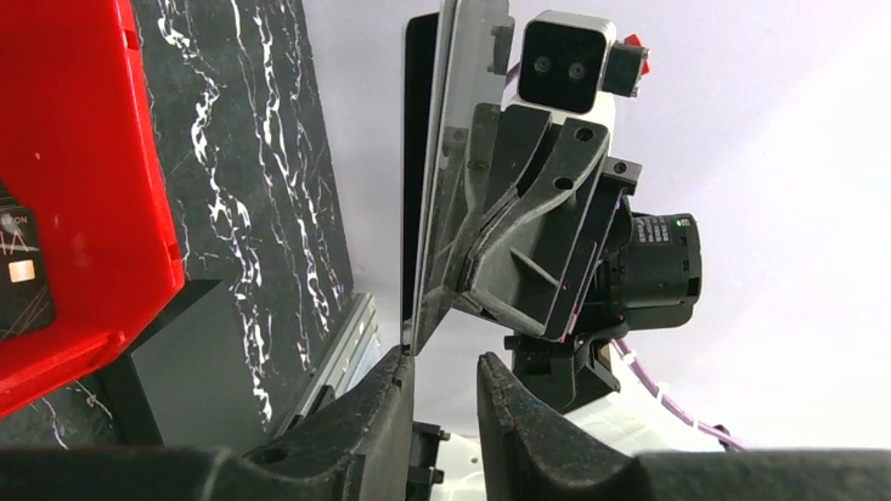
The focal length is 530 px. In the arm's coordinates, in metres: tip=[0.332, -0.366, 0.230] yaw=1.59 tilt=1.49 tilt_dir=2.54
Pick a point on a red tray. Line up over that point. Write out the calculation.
Red tray: at (46, 60)
Spot straight below the gripper: left of the image
Gap right in the image: about 0.029 m
Gap up in the image: about 0.116 m
Image right, in the arm's axes = (cos(yaw), sin(yaw)) = (cos(1.59), sin(1.59)) = (-0.019, 1.000)
Image up, in the arm's axes = (-sin(yaw), cos(yaw)) = (-1.000, -0.019)
Move = gap right * image right + gap up * image up = 0.029 * (-0.019, 1.000) + 0.116 * (-1.000, -0.019) = (-0.117, 0.027) m
New position = tip + move = (0.332, -0.366) + (-0.117, 0.027) = (0.215, -0.339) m
Length of the move = sqrt((-0.117)^2 + 0.027^2) = 0.120 m
Lined up before moving (within 0.02 m)? 0.120 >= 0.02, so no
